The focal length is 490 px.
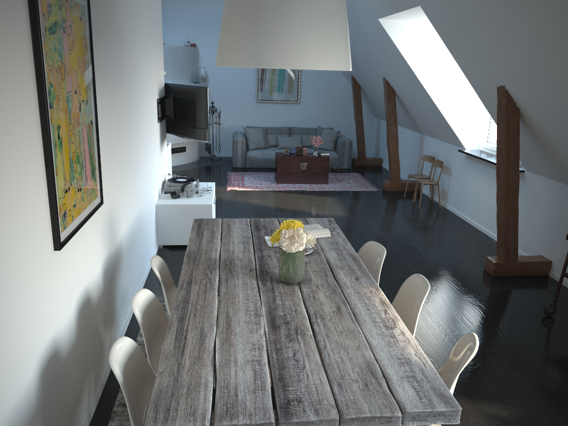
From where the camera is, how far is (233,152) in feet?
32.2

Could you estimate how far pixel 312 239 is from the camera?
2714 millimetres

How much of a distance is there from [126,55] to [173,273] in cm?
207

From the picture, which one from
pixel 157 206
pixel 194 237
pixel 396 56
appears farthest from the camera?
pixel 396 56

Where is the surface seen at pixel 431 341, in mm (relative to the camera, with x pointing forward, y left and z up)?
(3736, -1119, -975)

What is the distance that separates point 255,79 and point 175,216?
240 inches

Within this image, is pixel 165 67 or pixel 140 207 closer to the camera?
pixel 140 207

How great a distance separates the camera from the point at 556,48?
3.40 m

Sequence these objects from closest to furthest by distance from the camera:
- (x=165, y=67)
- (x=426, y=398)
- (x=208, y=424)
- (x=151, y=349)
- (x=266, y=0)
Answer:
(x=208, y=424), (x=426, y=398), (x=266, y=0), (x=151, y=349), (x=165, y=67)

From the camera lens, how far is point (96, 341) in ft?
9.65

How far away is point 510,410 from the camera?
9.83ft

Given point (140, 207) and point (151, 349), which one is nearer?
point (151, 349)

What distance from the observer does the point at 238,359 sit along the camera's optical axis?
2049 mm

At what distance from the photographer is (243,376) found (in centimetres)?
194

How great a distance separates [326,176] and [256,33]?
6.57 m

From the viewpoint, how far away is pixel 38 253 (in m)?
2.05

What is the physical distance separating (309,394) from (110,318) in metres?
1.91

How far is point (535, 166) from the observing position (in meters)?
5.14

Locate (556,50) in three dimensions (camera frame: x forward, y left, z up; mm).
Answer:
(3403, -1886, 1126)

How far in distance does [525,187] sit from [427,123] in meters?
2.47

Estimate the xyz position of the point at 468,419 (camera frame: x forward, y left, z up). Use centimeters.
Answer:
(290, -109, -122)

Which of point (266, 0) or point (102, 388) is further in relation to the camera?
point (102, 388)

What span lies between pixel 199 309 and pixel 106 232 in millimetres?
1082
